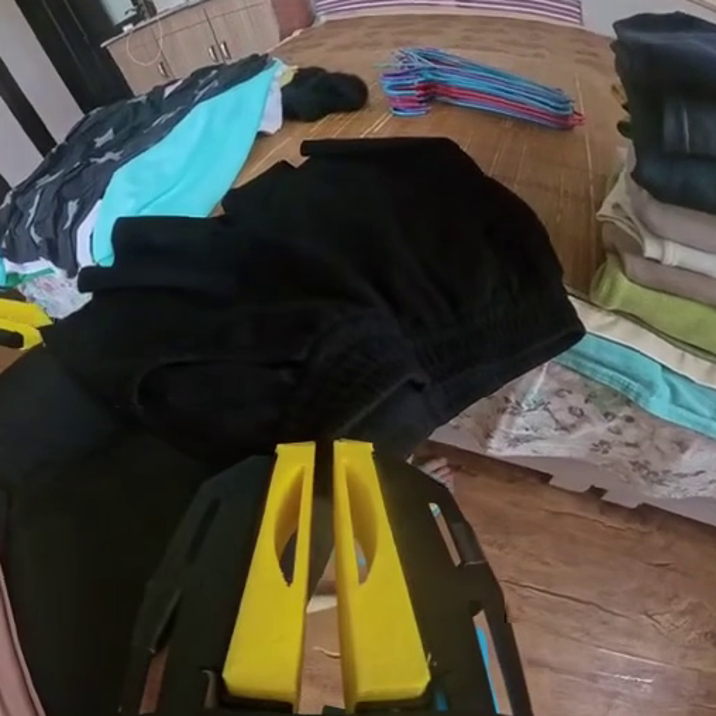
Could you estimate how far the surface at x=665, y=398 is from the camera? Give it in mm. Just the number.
415
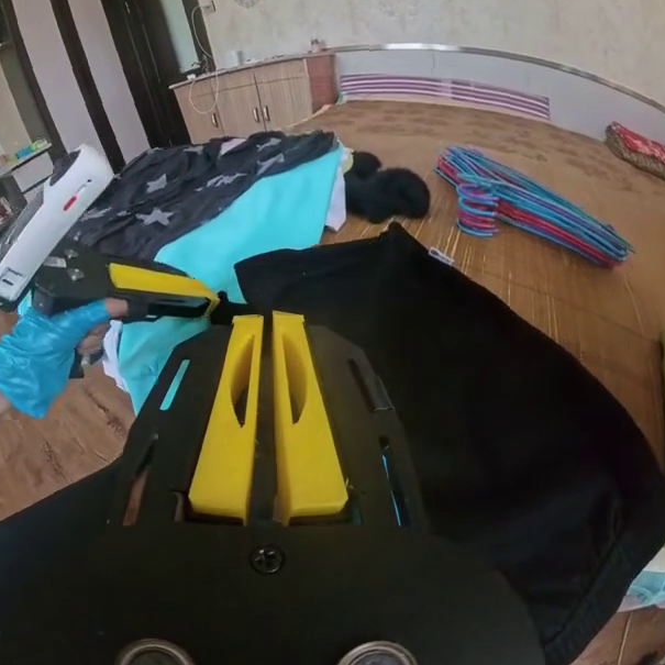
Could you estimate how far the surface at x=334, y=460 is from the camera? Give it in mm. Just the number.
70
